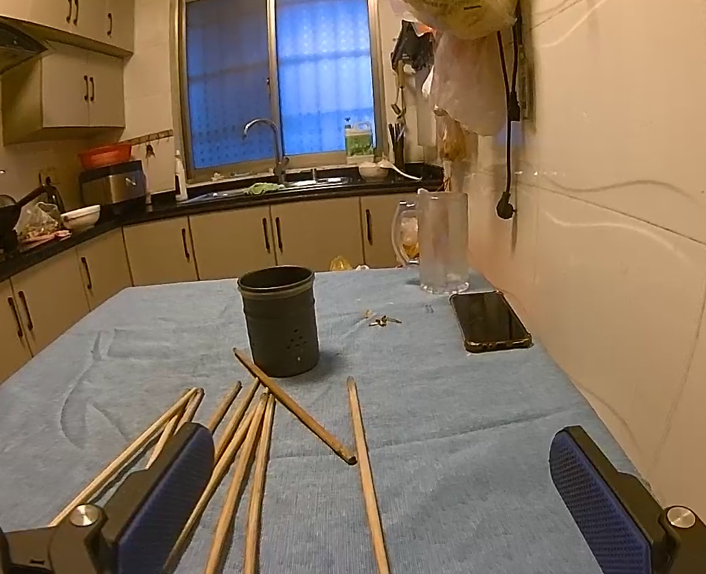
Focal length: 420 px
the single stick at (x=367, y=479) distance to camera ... 10.8 in
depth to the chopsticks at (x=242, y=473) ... 11.4 in
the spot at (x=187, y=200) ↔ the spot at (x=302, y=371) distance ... 67.6 in
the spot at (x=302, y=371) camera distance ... 17.3 in
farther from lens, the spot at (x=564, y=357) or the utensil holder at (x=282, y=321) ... the spot at (x=564, y=357)
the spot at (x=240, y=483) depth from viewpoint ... 11.0 in
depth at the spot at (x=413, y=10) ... 27.7 in
